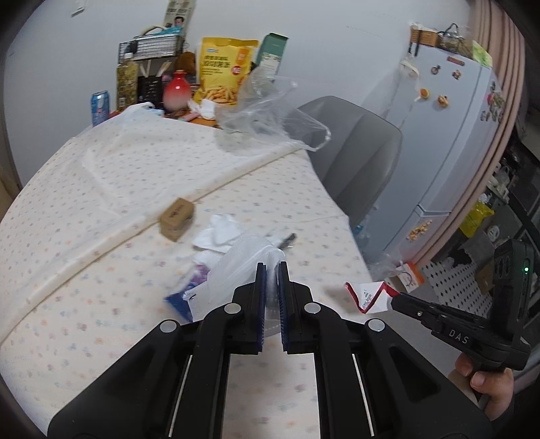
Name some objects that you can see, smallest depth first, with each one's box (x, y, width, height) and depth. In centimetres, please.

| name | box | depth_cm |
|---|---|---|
| blue purple packet | [165, 264, 45, 58] | 17.4 |
| crumpled white tissue | [193, 250, 30, 20] | 20.8 |
| small brown box | [159, 198, 36, 44] | 22.3 |
| crumpled white tissue | [192, 214, 53, 39] | 23.1 |
| clear plastic bag | [215, 68, 116, 83] | 35.6 |
| red vase | [163, 70, 28, 42] | 55.3 |
| yellow snack bag | [193, 37, 66, 68] | 55.4 |
| crumpled white tissue | [188, 99, 30, 21] | 59.7 |
| gray chair | [299, 96, 103, 132] | 65.0 |
| green box | [256, 33, 32, 43] | 66.0 |
| clear plastic bag | [367, 253, 35, 29] | 95.8 |
| clear plastic bag | [352, 214, 19, 38] | 113.1 |

